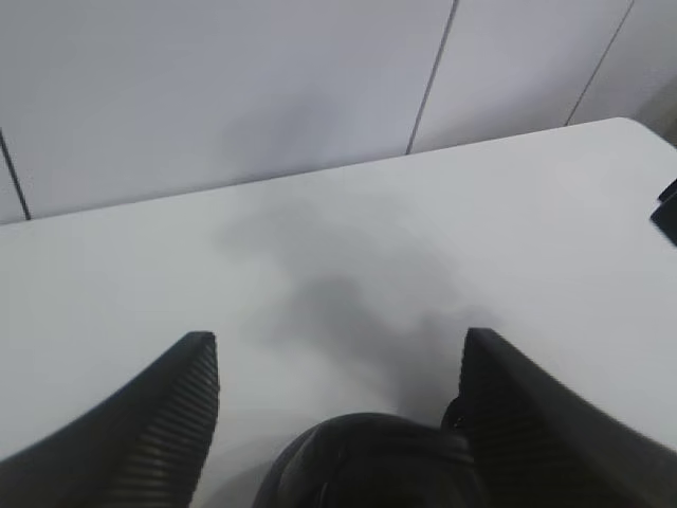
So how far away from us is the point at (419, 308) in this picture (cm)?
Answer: The camera is 46.8 cm from the point at (419, 308).
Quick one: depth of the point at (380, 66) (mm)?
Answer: Around 529 mm.
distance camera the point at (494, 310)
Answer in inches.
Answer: About 18.8 in.
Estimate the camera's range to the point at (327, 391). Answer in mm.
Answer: 397 mm, roughly.
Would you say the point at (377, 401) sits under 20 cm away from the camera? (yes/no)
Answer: No.
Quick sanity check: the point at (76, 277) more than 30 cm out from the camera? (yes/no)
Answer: Yes.
